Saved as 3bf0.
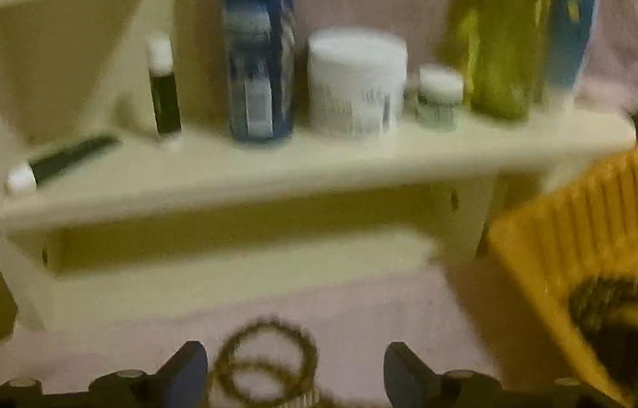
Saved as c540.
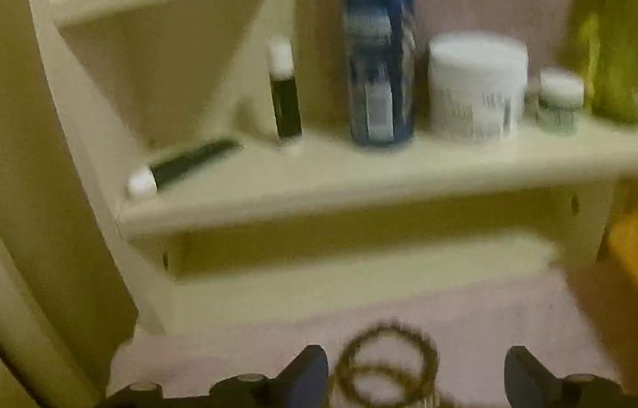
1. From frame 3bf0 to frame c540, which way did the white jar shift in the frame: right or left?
right
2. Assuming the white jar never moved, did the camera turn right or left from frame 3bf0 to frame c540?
left
